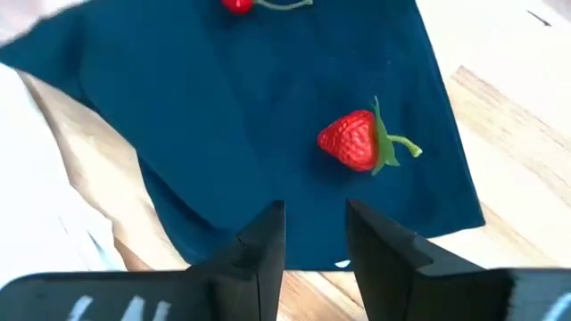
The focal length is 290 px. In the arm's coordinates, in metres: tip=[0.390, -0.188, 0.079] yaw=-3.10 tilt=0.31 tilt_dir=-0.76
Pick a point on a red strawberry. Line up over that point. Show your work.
Red strawberry: at (358, 141)
Spot straight below the gripper: (334, 174)
Error right in the image ~ 0.014 m
Error up in the image ~ 0.022 m
Image right, in the arm's axes = (cos(yaw), sin(yaw)) = (cos(-3.10), sin(-3.10)) = (-0.999, -0.042)
Image up, in the arm's axes = (-sin(yaw), cos(yaw)) = (0.042, -0.999)
Move = error right * image right + error up * image up = 0.014 * (-0.999, -0.042) + 0.022 * (0.042, -0.999) = (-0.013, -0.023) m
Target = tip + move = (0.390, -0.188) + (-0.013, -0.023) = (0.377, -0.211) m
Length of the move = sqrt((-0.013)**2 + (-0.023)**2) = 0.026 m
Lined up before moving (within 0.02 m)? 0.026 >= 0.02, so no
